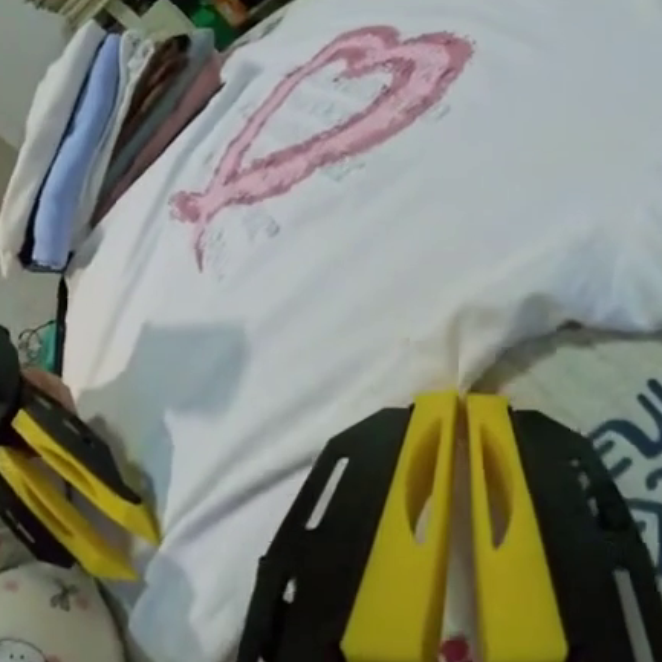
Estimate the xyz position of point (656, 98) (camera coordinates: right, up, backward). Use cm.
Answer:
(25.3, 21.5, -27.1)

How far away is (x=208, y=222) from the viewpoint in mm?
609

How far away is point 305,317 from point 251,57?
2.780 ft

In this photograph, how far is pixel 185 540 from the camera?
1.269 ft

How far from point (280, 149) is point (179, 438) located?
15.14 inches

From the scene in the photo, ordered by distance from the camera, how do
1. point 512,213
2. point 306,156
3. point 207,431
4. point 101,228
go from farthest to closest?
point 101,228
point 306,156
point 207,431
point 512,213

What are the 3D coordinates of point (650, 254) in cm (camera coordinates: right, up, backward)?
(20.6, 6.1, -23.3)

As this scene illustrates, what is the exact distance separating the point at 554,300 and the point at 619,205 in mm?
93

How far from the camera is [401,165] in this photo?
409mm

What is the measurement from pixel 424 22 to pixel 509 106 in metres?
0.31

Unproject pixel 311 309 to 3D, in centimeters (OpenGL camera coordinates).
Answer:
(-1.8, 1.9, -39.3)

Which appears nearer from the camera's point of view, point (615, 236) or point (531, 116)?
point (615, 236)

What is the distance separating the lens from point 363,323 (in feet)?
1.15

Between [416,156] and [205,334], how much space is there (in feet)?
0.94

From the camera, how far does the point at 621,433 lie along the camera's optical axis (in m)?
0.20

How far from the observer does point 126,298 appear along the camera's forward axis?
27.49 inches

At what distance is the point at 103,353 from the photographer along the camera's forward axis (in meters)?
0.68

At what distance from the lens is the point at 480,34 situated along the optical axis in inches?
18.07

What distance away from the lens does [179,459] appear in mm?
434

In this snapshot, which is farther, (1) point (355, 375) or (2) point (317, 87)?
(2) point (317, 87)

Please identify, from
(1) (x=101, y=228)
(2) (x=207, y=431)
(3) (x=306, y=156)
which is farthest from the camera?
(1) (x=101, y=228)

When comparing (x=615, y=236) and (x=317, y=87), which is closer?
(x=615, y=236)

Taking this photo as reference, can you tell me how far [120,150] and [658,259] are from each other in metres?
1.20
